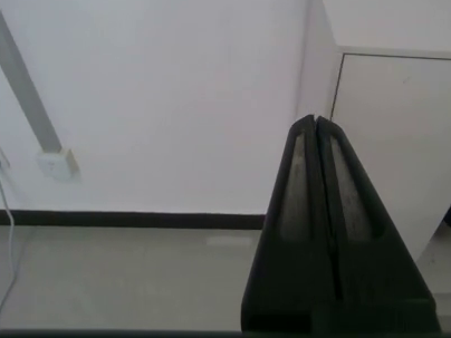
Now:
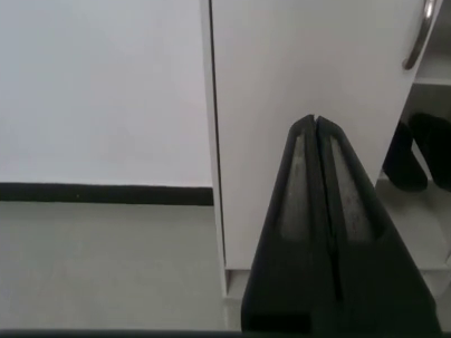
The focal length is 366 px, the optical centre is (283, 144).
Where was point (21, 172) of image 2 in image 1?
[105, 203]
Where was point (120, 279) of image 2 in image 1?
[196, 299]
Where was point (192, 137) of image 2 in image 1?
[260, 175]
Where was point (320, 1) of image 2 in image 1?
[423, 108]
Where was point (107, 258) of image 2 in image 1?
[183, 280]
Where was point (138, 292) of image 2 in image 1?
[214, 311]
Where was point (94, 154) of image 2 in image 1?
[171, 188]
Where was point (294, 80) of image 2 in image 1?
[390, 159]
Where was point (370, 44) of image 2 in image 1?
out of view
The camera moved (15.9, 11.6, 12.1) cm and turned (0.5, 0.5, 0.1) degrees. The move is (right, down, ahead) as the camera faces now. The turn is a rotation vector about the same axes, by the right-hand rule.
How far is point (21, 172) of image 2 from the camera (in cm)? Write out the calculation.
Same point in image 1: (105, 203)
Lens distortion: small
Corrected for the turn = (105, 203) rotated by (-0.5, -0.5, -0.1) degrees = (101, 207)
Parallax in x = 101 − 21 = 80 px
Pixels from centre = 101 − 283 = -182 px
Depth = (focal length × move right − pixels from centre × move ahead) / parallax = (366 × 15.9 − (-182) × 12.1) / 80 = (5819.4 − (-2202.2)) / 80 = 8021.6 / 80 = 100.3 cm
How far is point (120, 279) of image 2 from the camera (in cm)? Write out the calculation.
Same point in image 1: (196, 299)
Lens distortion: small
Corrected for the turn = (196, 299) rotated by (-0.5, -0.5, -0.1) degrees = (193, 303)
Parallax in x = 193 − 120 = 73 px
Pixels from centre = 193 − 283 = -90 px
Depth = (focal length × move right − pixels from centre × move ahead) / parallax = (366 × 15.9 − (-90) × 12.1) / 73 = (5819.4 − (-1089)) / 73 = 6908.4 / 73 = 94.6 cm
